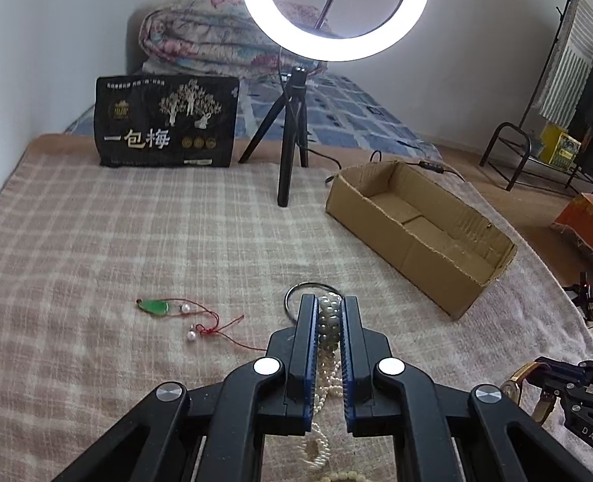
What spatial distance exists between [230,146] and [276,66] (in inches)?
29.33

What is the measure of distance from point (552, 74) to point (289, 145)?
197.0cm

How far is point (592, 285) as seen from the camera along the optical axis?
3.445 ft

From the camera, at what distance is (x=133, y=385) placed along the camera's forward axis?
0.220 m

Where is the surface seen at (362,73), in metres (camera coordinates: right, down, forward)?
(0.353, -0.938, 1.558)

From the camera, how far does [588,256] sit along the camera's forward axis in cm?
118.1

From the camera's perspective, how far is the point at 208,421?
6.8cm

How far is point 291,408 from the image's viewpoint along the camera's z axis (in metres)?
0.071

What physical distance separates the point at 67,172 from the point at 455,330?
1.992ft

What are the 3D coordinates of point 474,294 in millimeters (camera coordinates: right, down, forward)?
(198, 63, 309)

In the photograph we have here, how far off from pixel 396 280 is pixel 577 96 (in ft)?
7.568

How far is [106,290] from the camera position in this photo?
0.280 m

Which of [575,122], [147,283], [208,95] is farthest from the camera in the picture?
[575,122]

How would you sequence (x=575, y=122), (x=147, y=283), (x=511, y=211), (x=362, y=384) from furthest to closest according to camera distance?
(x=575, y=122) → (x=511, y=211) → (x=147, y=283) → (x=362, y=384)

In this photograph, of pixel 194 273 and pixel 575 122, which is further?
pixel 575 122

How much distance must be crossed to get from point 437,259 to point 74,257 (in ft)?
1.364

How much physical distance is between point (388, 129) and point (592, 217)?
1.314 m

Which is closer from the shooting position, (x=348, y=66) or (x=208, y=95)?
(x=208, y=95)

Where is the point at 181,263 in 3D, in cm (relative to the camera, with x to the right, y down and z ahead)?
(-12.8, 2.6, 33.3)

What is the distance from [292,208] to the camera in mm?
456

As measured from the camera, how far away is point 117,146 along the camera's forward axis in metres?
0.423

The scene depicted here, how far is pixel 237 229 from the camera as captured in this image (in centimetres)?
39.8
